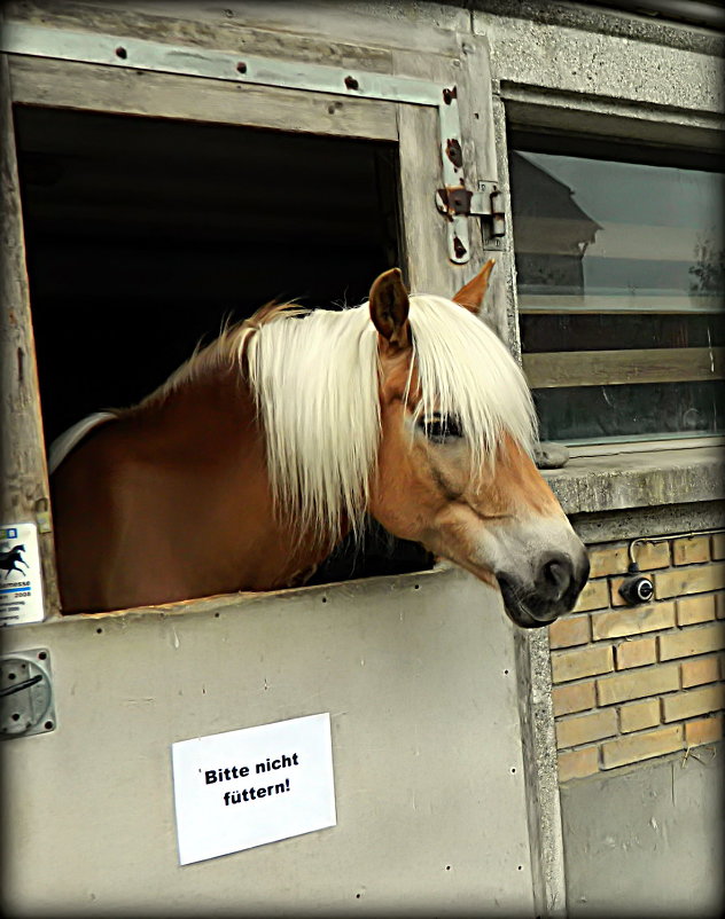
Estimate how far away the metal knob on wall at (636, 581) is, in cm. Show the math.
Edges: (635, 561), (635, 606)
Physical size ≈ 12.2 cm
Size in the image = 606 − 561 = 45 px
Focal length ≈ 830 px
Depth = focal length × physical size / size in the image = 830 × 12.2 / 45 = 225.0 cm
